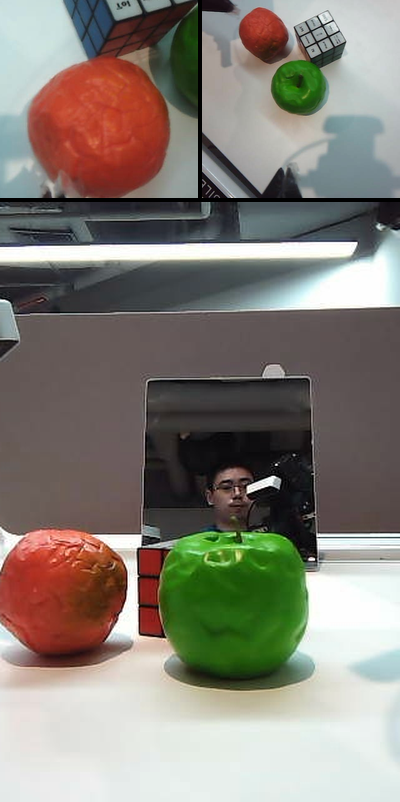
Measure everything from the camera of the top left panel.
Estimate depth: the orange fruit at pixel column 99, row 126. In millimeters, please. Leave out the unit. 112
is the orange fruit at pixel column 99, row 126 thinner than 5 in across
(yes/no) yes
